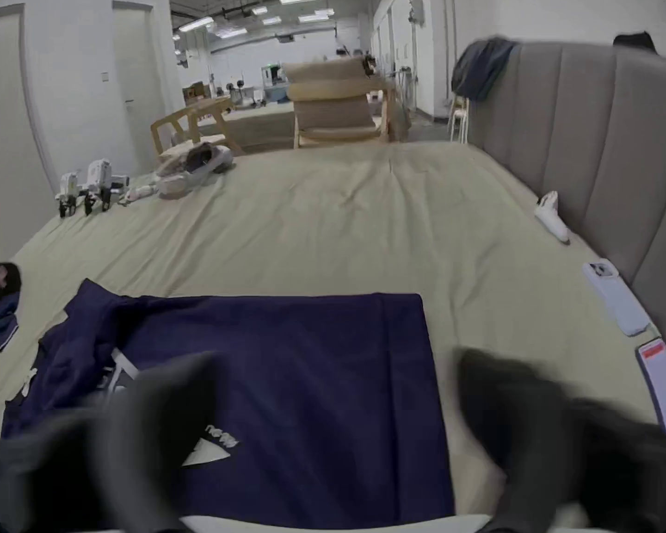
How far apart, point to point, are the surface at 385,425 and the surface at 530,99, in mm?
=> 704 mm
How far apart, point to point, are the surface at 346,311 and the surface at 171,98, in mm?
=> 3953 mm
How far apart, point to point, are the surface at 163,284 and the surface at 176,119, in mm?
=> 1736 mm
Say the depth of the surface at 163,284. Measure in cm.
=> 38.7 cm
